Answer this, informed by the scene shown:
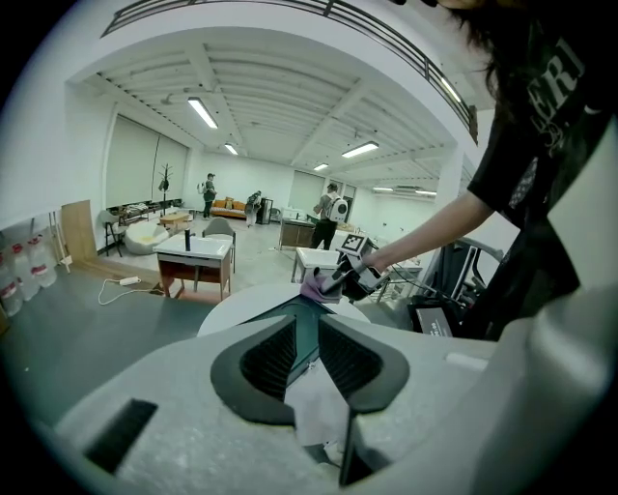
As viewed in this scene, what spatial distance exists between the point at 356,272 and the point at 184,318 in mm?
1298

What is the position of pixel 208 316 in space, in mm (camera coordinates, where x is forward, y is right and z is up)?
(325, -274, -197)

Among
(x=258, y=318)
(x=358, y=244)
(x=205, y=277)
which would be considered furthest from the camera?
(x=205, y=277)

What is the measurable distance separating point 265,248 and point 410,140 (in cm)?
383.4

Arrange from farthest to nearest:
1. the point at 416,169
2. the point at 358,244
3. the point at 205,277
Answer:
the point at 416,169, the point at 205,277, the point at 358,244

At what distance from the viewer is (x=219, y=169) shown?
452.1 cm

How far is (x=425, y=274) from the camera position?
5.642ft

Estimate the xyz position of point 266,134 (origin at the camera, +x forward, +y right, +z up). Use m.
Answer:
(3.271, -1.154, 2.918)

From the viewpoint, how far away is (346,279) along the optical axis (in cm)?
37.3

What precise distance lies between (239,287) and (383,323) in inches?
71.84

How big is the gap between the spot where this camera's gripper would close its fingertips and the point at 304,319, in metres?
0.249

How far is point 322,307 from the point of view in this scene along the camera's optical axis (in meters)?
0.365

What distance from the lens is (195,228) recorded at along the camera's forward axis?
3.490m

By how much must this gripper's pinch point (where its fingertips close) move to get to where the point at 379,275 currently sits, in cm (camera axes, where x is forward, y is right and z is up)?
(22.4, 16.3, -2.2)

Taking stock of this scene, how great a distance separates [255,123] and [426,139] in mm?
3575

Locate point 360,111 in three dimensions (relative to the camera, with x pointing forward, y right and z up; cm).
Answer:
(177.7, 81.8, 211.7)

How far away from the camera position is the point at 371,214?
4.706m

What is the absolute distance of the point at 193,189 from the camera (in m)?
4.423

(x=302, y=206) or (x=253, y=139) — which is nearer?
(x=253, y=139)

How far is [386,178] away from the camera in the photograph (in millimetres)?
4375

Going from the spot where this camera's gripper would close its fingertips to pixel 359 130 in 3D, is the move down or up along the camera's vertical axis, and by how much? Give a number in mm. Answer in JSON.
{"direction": "up", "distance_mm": 2283}

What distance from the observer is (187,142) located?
326.8cm

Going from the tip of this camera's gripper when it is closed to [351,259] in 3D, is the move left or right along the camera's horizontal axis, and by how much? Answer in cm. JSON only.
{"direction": "right", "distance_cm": 10.1}

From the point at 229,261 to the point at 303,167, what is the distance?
435.8 cm

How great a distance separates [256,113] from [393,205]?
15.556 ft

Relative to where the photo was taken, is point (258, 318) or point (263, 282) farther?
point (263, 282)

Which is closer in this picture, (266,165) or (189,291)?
(189,291)
